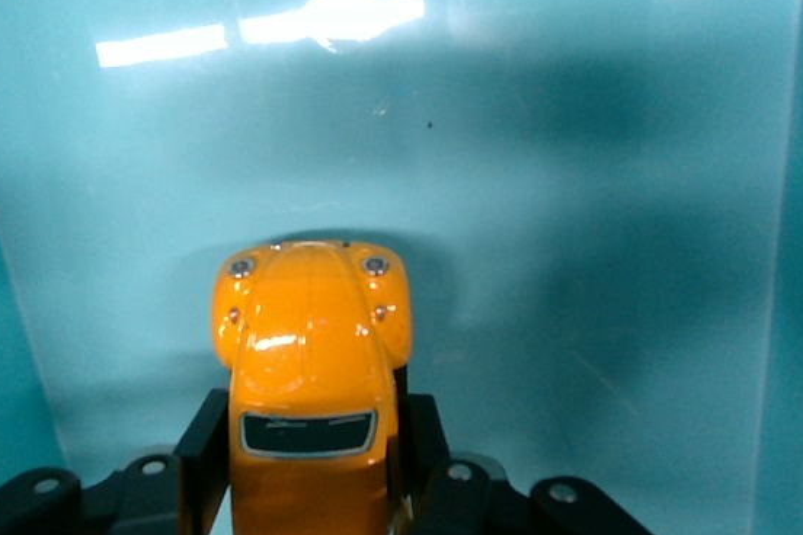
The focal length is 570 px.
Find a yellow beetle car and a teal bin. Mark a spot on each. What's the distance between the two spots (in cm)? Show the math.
Yellow beetle car: at (312, 314), depth ≈ 12.6 cm
Teal bin: at (524, 82), depth ≈ 14.7 cm
Offset in the image plane ≈ 7.9 cm
Depth offset = 14.7 - 12.6 = 2.1 cm
Total distance = √(offset in the image plane² + depth offset²) = √(7.9² + 2.1²) = 8.2 cm
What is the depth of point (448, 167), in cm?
15.5
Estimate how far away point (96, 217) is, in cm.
16.7
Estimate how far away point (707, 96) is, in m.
0.144
